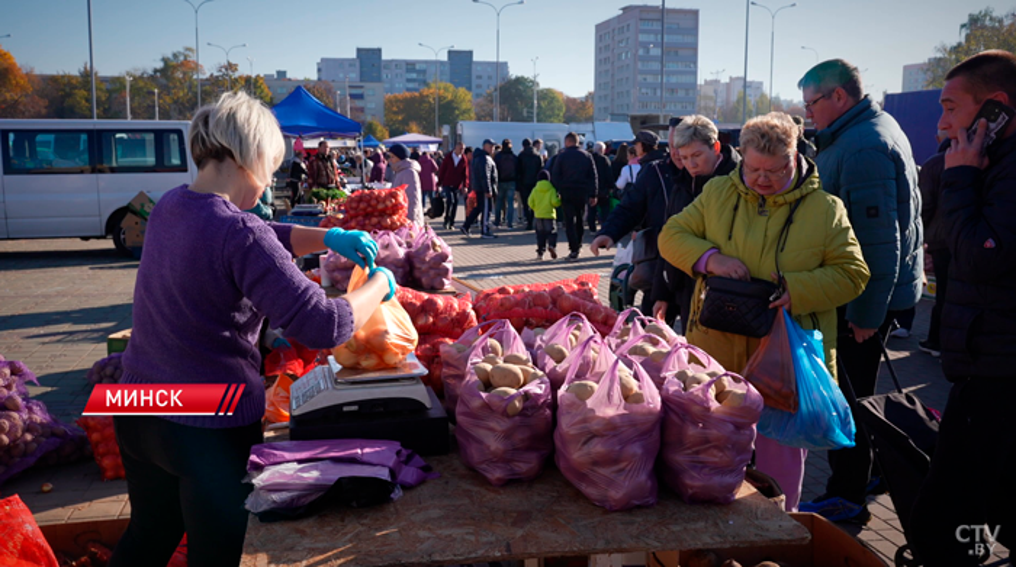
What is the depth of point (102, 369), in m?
4.551
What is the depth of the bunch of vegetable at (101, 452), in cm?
434.0
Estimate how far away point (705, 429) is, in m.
2.178
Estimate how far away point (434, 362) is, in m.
3.327
